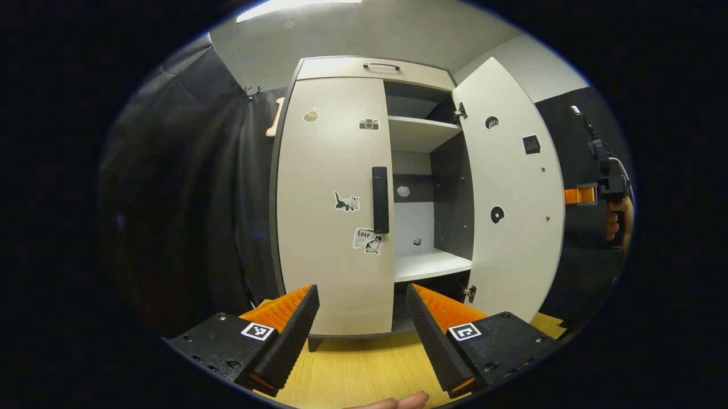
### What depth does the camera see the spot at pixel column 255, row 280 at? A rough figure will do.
0.74 m.

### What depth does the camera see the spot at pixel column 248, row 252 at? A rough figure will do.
0.74 m.

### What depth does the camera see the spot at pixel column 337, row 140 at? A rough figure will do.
0.37 m.

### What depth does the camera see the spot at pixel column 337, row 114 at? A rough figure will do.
0.37 m.

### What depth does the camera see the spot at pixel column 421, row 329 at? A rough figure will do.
0.09 m.

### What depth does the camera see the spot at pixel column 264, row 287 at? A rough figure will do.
0.74 m.

